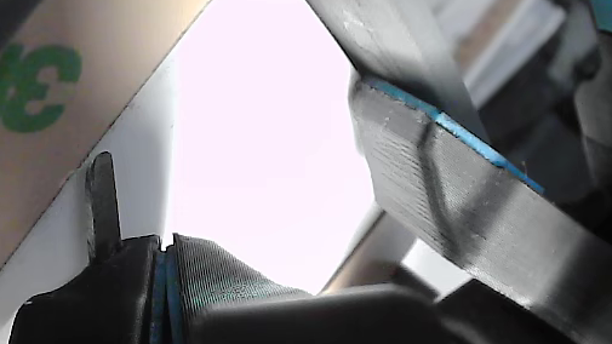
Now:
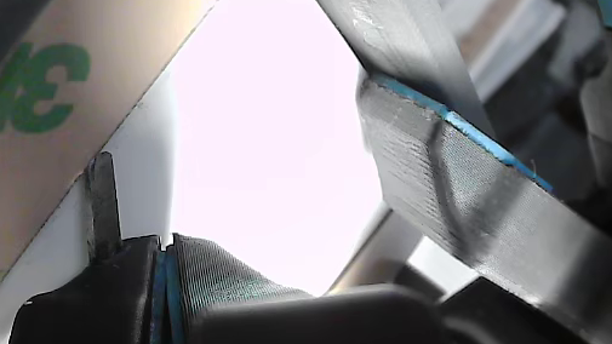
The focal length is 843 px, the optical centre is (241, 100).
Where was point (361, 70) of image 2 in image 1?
[353, 72]
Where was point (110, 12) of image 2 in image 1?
[101, 15]
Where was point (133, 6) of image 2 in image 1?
[124, 9]
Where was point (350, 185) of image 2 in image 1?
[342, 187]
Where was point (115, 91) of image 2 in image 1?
[106, 92]
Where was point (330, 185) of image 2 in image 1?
[322, 187]
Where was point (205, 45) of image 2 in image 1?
[196, 47]
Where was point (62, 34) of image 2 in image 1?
[53, 36]
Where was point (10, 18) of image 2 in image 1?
[0, 22]
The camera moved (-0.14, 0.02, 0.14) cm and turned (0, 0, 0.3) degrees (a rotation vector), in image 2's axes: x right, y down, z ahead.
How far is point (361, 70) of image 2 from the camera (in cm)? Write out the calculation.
In image 1: (353, 72)
Lens distortion: small
With the camera's turn undone = (353, 72) rotated by (0, 0, -0.3) degrees = (353, 71)
Disparity in x = 353 − 361 = -8 px, too small to triangulate
Estimated depth ≈ 14.9 cm
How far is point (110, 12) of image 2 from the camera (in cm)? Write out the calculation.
In image 1: (101, 15)
Lens distortion: small
With the camera's turn undone = (101, 15) rotated by (0, 0, -0.3) degrees = (101, 16)
Disparity in x = 101 − 110 = -9 px, too small to triangulate
Estimated depth ≈ 9.8 cm
